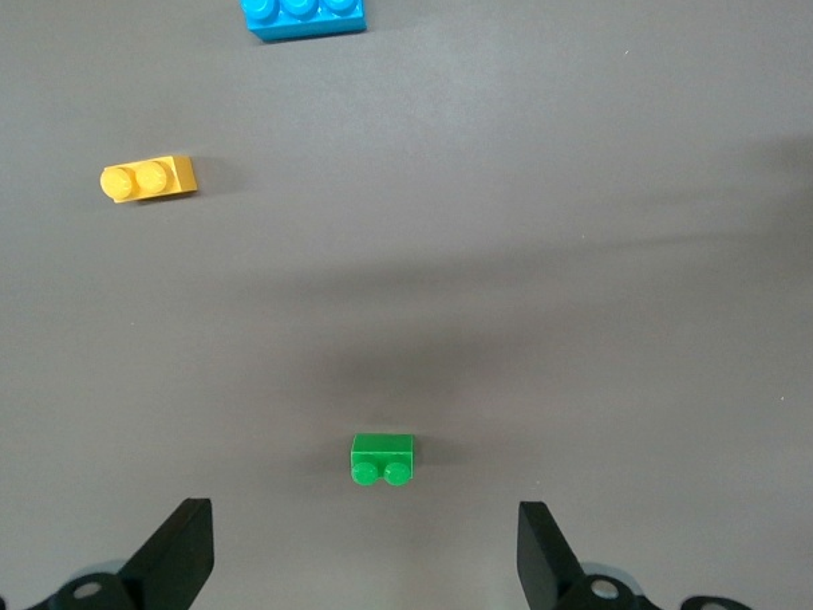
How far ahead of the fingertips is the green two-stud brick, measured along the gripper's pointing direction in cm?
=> 34.3 cm
